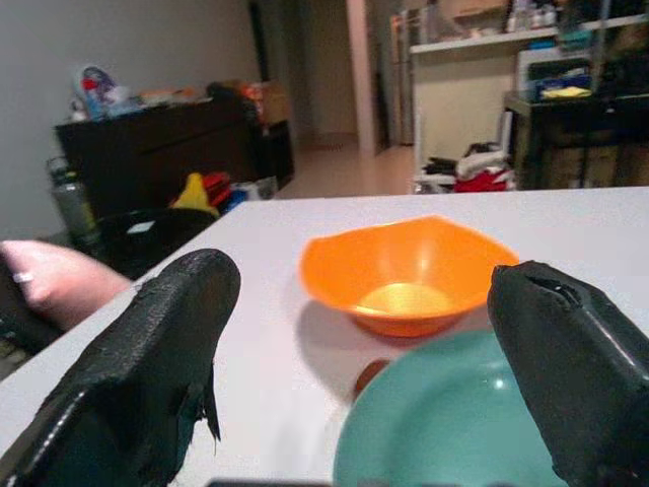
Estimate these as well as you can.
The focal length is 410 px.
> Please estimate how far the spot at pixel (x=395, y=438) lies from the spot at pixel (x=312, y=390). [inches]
Approx. 3.3 inches
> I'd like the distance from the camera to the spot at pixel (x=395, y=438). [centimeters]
Approx. 22.8 centimeters
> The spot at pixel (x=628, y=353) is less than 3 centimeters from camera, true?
No
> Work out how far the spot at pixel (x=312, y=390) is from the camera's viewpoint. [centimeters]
Approx. 29.5 centimeters
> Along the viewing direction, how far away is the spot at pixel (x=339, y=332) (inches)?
Approx. 14.0 inches
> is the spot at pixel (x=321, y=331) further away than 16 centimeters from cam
Yes
